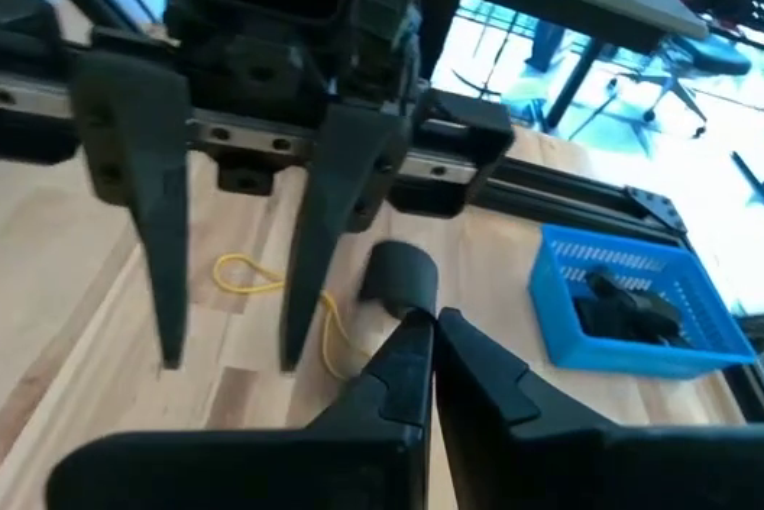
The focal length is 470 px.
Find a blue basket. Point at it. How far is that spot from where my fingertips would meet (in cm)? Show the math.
Where the fingertips would meet: at (438, 329), depth ~ 10.9 cm
Blue basket: at (654, 268), depth ~ 42.6 cm
Ahead = object depth - fingertip depth = 42.6 - 10.9 = 31.7 cm
Right of the fingertips ~ 22.8 cm
Down from the fingertips ~ 0.0 cm
Total distance = sqrt(ahead**2 + right**2 + down**2) = sqrt(31.7**2 + 22.8**2 + 0.0**2) = 39.0 cm
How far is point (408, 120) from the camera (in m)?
0.150
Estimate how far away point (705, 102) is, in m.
3.200
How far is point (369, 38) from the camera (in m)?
0.146
